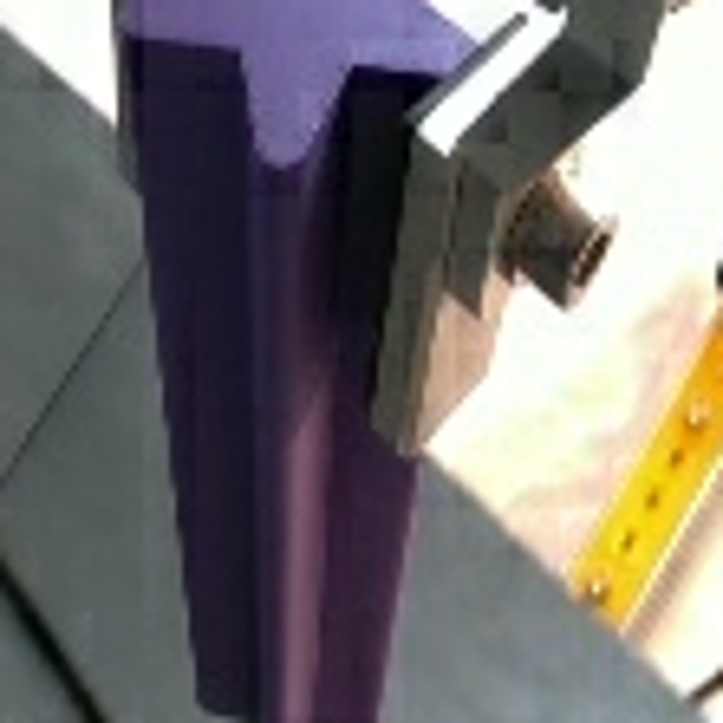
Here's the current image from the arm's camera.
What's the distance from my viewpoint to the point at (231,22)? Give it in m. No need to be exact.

0.12 meters

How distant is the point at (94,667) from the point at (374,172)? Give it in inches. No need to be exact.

13 inches

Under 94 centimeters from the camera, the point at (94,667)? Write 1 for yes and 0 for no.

1

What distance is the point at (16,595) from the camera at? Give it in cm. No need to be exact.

45 centimeters

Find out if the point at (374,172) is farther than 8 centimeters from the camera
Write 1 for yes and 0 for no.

1

